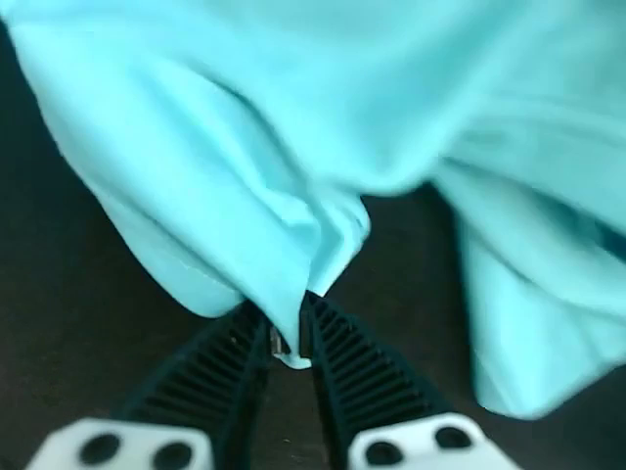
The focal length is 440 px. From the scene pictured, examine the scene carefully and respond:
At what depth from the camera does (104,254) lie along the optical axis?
0.644 feet

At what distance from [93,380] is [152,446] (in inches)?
7.13

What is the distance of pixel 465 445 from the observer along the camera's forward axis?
2.99 inches

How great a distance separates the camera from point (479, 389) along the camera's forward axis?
0.692ft

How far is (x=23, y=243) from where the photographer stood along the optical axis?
196mm

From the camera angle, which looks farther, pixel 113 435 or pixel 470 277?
pixel 470 277

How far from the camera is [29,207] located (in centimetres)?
18.9

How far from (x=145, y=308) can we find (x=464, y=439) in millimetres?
166

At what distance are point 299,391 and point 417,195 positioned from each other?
0.116 metres

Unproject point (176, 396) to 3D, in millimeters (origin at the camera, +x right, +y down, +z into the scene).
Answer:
(-26, 33, 89)

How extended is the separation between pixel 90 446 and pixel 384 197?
0.137 meters

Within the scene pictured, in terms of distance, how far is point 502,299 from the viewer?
0.176 meters

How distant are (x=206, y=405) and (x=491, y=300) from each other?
12.8 centimetres

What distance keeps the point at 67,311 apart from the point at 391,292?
152 millimetres

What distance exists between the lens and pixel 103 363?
0.222 m

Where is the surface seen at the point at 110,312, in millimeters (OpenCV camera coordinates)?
(-93, 39, 209)

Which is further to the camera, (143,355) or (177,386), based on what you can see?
(143,355)

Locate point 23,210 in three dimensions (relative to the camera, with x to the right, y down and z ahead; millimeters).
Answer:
(-121, -8, 190)

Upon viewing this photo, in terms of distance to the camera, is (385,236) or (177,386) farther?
(385,236)

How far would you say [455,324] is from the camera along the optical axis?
0.677ft

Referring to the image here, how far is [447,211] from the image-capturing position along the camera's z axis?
18.2cm
